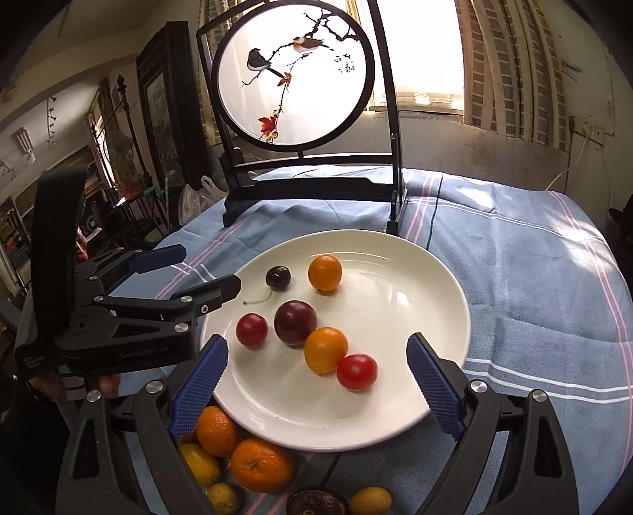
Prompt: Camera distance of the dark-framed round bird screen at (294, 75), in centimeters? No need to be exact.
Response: 30 centimeters

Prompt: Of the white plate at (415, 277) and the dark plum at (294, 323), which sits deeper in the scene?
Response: the white plate

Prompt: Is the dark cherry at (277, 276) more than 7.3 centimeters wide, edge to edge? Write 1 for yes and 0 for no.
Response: 0

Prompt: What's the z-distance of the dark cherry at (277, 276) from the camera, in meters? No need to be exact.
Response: 0.28 meters

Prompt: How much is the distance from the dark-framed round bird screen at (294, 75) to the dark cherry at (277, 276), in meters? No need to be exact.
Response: 0.33 meters

